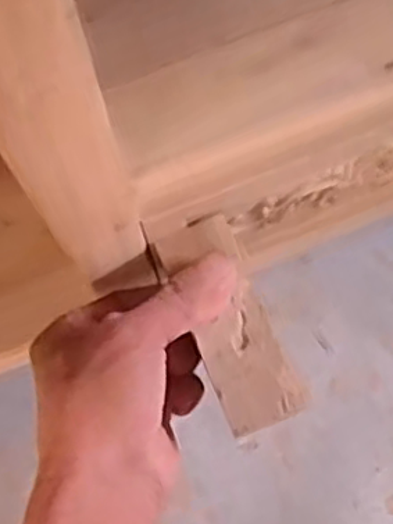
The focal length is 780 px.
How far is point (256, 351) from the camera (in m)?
0.37
